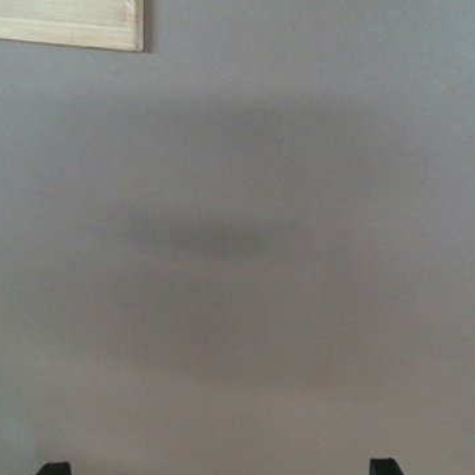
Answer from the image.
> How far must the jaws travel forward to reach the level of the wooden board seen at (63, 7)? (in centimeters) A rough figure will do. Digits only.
32
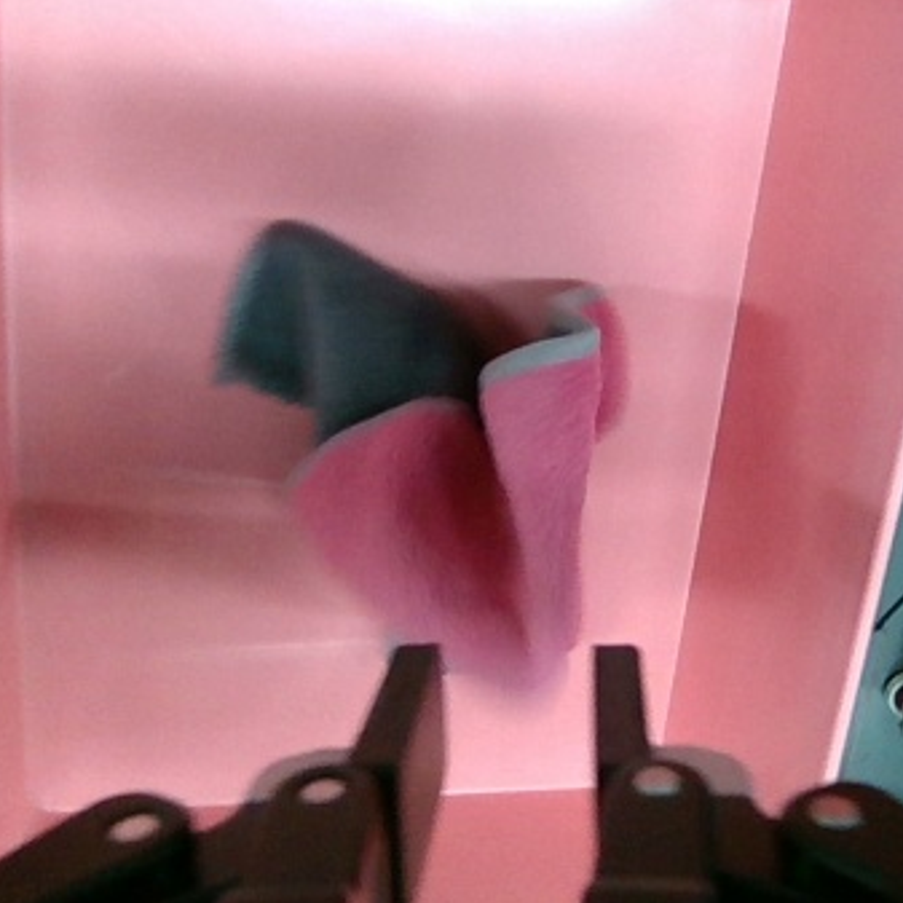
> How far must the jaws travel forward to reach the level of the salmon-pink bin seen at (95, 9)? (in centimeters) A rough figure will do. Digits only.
13
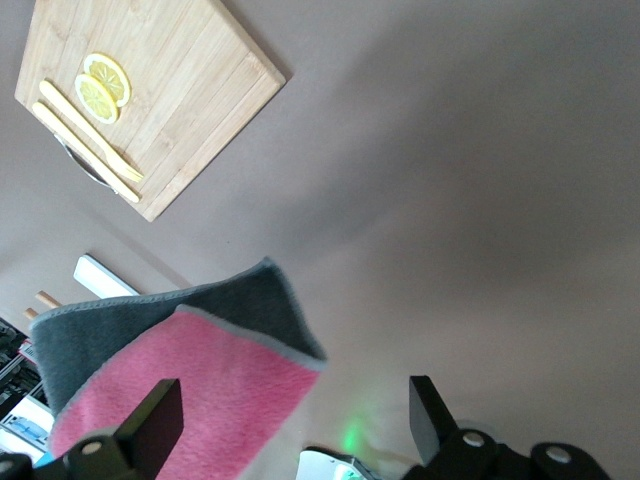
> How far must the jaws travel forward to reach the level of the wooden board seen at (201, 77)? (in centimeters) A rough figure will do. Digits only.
25
